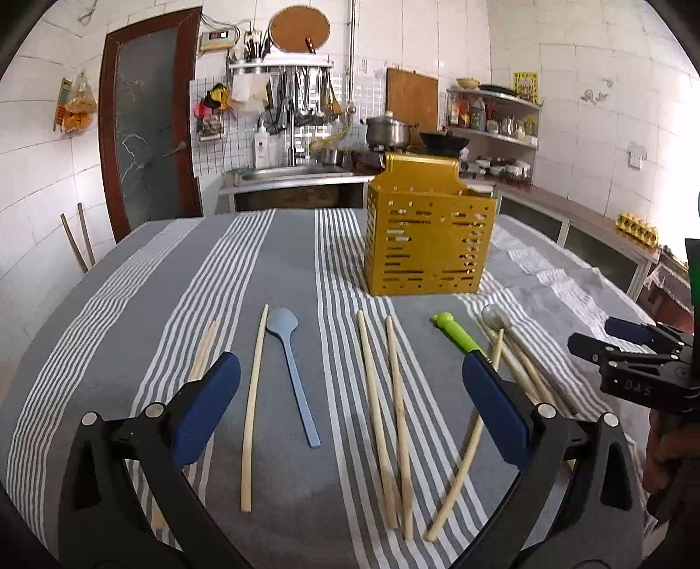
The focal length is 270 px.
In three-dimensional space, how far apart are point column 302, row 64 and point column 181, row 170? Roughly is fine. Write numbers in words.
ninety centimetres
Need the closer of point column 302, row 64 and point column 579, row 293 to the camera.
point column 579, row 293
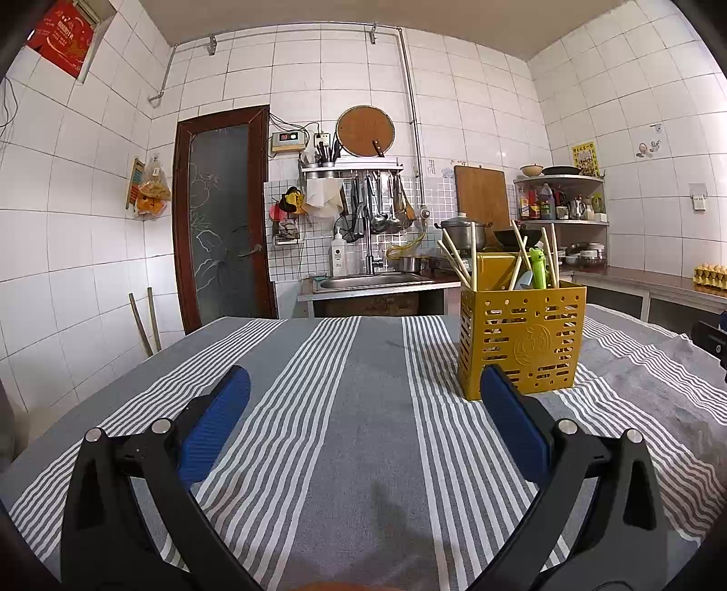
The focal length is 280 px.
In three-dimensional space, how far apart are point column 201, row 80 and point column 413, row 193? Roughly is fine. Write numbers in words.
one hundred sixty-nine centimetres
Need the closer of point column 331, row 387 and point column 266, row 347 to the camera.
point column 331, row 387
